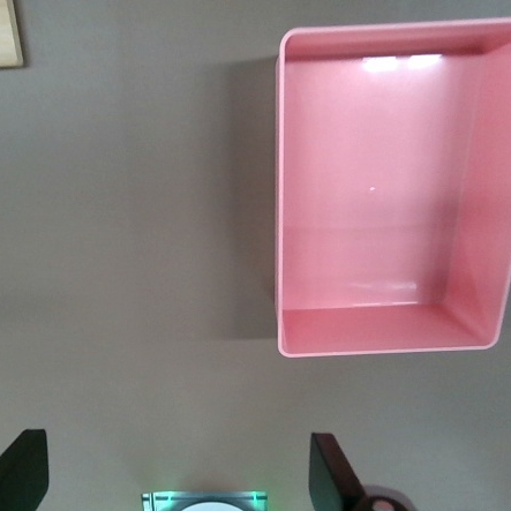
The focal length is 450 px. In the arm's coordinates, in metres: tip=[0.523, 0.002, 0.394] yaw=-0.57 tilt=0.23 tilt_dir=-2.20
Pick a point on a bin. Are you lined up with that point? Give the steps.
Bin: pixel (395, 343)
Going straight down, the gripper lands at: (204, 218)
Error right in the image ≈ 0.211 m
Error up in the image ≈ -0.123 m
Image right, in the arm's axes = (cos(yaw), sin(yaw)) = (cos(-0.57), sin(-0.57)) = (0.842, -0.540)
Image up, in the arm's axes = (-sin(yaw), cos(yaw)) = (0.540, 0.842)
Move = error right · image right + error up · image up = 0.211 · (0.842, -0.540) + (-0.123) · (0.540, 0.842) = (0.111, -0.218) m
Goal = tip + move = (0.523, 0.002) + (0.111, -0.218) = (0.634, -0.216) m
Distance to move = √(0.111² + (-0.218)²) = 0.245 m
Lined up (within 0.02 m)? 0.245 ≥ 0.02, so no
